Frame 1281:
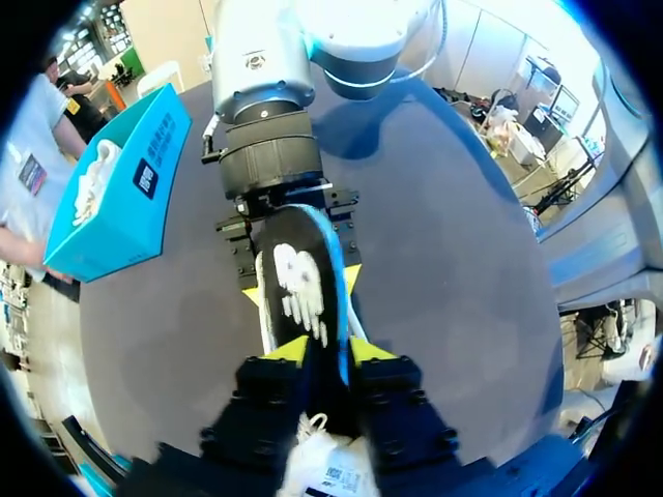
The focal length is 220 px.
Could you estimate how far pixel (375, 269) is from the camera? I'd say 26.1 centimetres.
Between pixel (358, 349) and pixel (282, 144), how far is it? It comes to 11.4 centimetres.
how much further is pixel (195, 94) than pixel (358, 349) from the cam Looks like 36.5 centimetres.
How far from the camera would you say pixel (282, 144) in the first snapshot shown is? Looks like 10.9 centimetres.
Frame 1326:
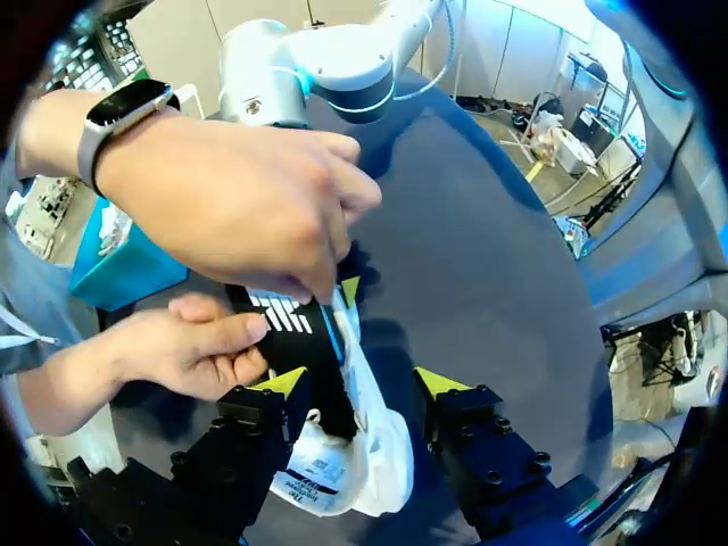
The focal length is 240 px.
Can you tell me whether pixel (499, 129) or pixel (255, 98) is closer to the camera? That's pixel (255, 98).
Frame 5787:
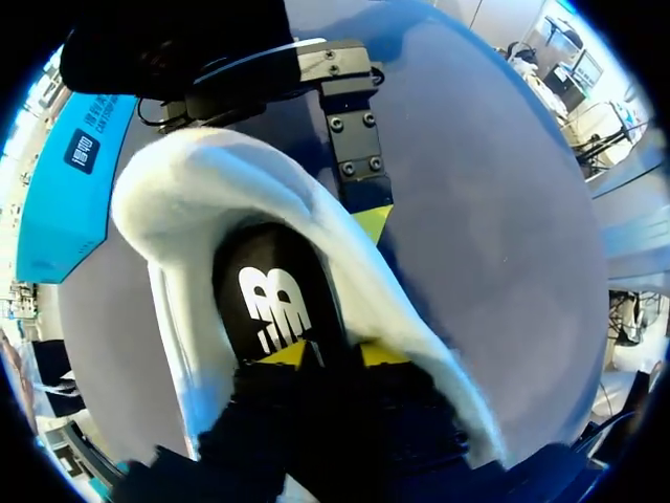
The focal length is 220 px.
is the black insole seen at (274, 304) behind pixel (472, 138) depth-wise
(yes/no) no
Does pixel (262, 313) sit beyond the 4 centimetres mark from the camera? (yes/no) yes
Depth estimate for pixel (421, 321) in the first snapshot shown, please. I'd estimate 23.7 centimetres.
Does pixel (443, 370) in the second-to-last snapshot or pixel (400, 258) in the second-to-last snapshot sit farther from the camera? Pixel (400, 258) in the second-to-last snapshot sits farther back.
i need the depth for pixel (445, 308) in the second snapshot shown 28.6 centimetres or so.
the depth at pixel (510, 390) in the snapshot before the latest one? That's 23.8 centimetres.
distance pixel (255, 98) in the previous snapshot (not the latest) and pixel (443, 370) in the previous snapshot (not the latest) Somewhere around 35.8 centimetres.
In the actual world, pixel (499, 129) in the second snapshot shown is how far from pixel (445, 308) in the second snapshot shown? Estimated: 219.7 centimetres.
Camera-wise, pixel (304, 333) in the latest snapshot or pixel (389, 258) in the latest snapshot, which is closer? Pixel (304, 333) in the latest snapshot.
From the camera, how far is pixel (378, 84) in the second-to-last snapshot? About 21.1 centimetres from the camera.
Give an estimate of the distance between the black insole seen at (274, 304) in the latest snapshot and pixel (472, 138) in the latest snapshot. Around 20.7 centimetres.
